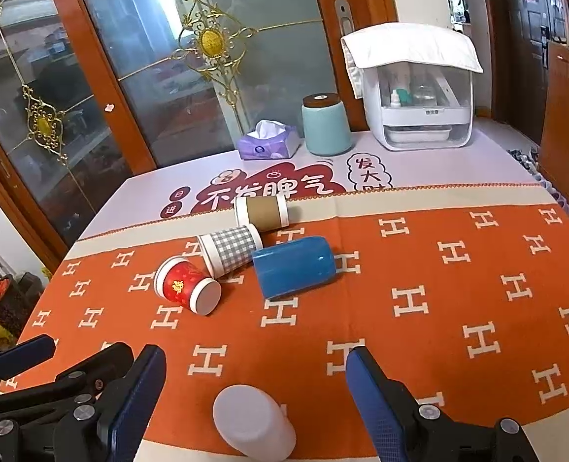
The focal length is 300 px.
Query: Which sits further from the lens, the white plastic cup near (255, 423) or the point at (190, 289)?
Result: the point at (190, 289)
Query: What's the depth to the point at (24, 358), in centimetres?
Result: 13.6 centimetres
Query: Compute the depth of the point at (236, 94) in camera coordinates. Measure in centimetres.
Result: 81.3 centimetres
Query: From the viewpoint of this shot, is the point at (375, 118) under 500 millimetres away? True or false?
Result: false
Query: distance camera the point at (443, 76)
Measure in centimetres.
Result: 55.9 centimetres
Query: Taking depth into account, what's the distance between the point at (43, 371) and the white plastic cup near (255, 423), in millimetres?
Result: 451 millimetres
